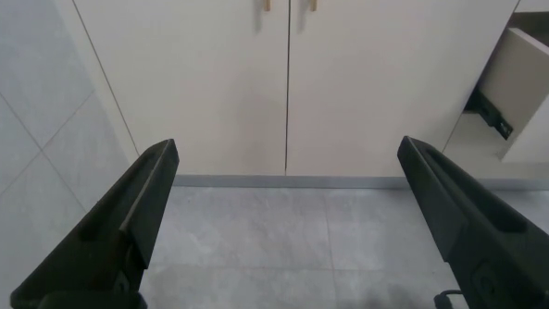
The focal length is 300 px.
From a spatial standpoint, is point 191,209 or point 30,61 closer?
point 30,61

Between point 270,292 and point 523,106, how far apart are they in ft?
2.226

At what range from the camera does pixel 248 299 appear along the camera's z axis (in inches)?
29.88

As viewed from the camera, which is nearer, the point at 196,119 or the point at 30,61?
the point at 30,61

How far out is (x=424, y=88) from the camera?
0.671 m

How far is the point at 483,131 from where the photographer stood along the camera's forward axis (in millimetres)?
754

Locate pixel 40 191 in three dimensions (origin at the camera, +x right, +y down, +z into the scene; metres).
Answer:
(-0.425, 0.066, 0.532)

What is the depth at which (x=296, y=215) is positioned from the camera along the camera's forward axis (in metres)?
0.945

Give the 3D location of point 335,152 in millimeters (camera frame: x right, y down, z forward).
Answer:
(165, -6, 824)

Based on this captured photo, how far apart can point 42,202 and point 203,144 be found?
0.381 m

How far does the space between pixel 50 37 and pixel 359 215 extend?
87.8cm

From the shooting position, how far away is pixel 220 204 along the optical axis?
3.231ft

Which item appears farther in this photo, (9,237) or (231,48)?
(231,48)

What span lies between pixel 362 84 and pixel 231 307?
0.619 metres

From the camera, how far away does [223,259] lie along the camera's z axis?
0.842 metres

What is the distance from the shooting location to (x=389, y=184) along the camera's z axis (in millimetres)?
996

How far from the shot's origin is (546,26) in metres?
0.576

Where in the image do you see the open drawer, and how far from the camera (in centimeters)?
[528,83], 55.0 centimeters
